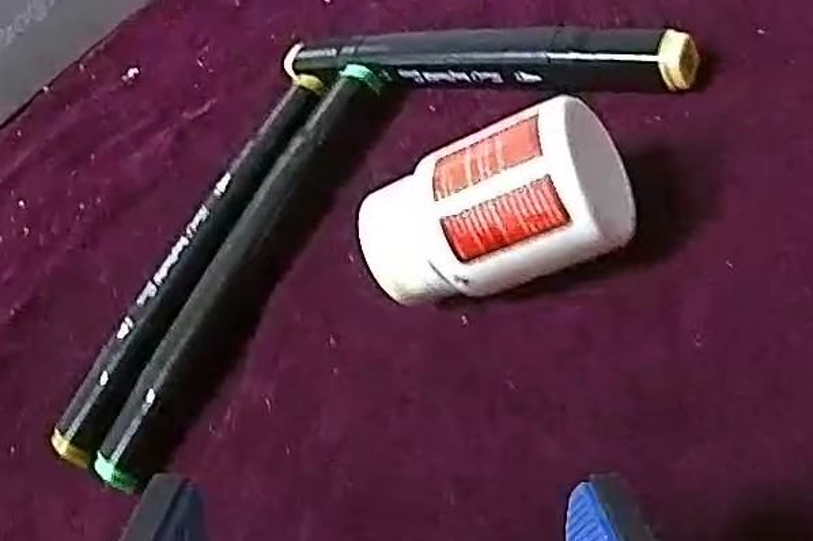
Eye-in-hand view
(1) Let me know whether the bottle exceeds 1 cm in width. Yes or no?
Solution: yes
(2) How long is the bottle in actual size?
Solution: 6.1 cm
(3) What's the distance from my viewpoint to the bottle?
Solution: 16.4 cm
